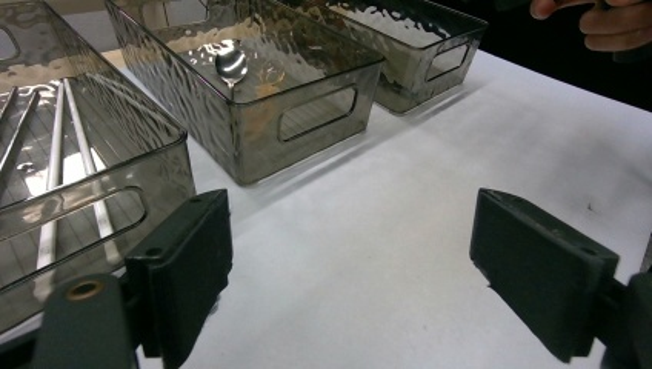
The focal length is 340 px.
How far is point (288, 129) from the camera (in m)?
0.33
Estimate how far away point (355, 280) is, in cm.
21.9
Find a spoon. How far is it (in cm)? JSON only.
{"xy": [231, 68], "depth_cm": 37.2}
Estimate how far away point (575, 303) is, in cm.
6.9
